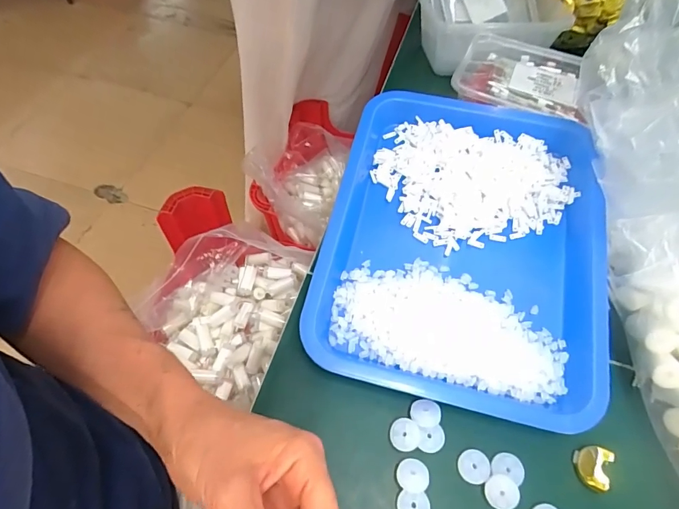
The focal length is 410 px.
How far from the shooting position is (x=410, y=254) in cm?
35.9

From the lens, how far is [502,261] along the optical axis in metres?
0.360

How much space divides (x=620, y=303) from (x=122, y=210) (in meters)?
1.381

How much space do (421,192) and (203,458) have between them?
276 millimetres

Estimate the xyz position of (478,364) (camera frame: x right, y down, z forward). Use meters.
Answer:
(0.104, 0.082, 0.308)

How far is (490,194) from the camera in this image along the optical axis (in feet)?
1.211

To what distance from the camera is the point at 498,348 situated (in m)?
0.313

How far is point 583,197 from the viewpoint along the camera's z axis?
1.219ft

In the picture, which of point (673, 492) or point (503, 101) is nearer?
point (673, 492)

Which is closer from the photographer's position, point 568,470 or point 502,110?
point 568,470

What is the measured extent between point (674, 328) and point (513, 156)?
0.188 metres

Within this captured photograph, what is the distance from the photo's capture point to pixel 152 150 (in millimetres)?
1711

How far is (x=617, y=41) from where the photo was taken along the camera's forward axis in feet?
1.033

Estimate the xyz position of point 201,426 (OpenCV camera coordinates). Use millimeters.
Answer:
(-74, 92, 221)

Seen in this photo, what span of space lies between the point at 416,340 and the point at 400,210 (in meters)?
0.124

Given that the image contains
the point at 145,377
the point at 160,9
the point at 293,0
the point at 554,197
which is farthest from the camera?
the point at 160,9

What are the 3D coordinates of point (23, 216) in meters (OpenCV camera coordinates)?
(-0.200, -0.024, 0.261)

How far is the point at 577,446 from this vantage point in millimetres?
293

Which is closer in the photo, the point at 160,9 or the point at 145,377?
the point at 145,377

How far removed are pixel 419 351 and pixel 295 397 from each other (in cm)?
10.0

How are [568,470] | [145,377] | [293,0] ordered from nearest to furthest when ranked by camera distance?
[145,377] → [568,470] → [293,0]

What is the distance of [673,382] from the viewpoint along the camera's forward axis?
0.288m

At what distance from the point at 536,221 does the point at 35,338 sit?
407 mm
